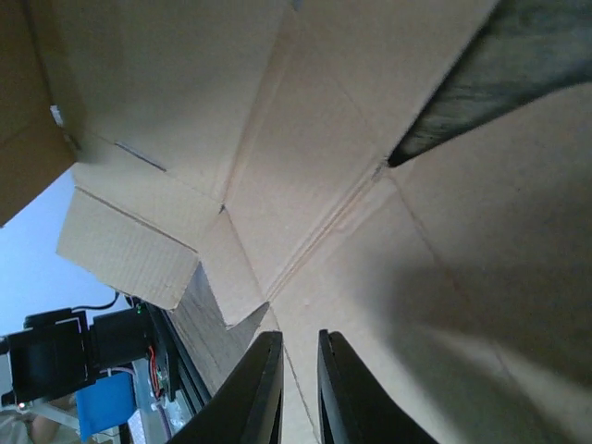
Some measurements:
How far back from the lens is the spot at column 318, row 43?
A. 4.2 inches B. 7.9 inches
A
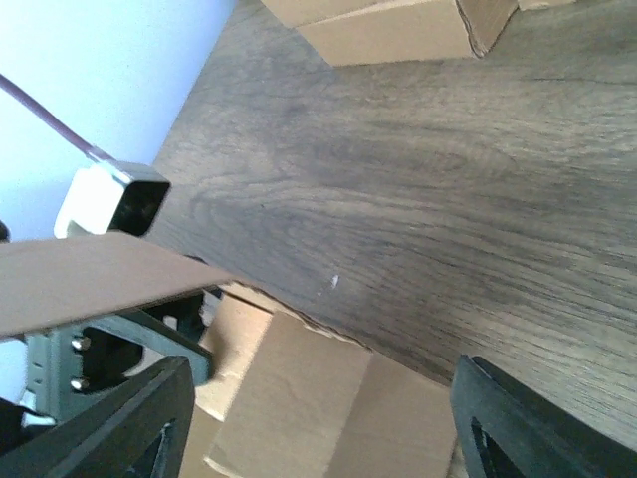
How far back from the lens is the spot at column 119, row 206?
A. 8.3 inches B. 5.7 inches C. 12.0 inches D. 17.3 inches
A
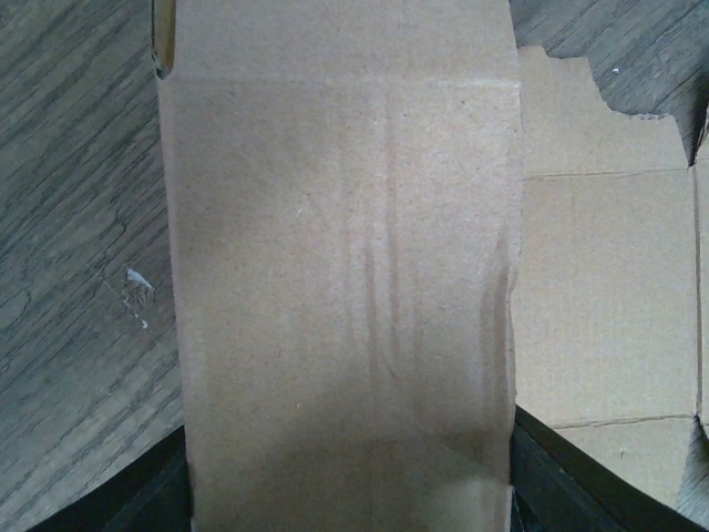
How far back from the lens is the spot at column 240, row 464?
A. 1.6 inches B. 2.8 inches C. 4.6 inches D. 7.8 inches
B
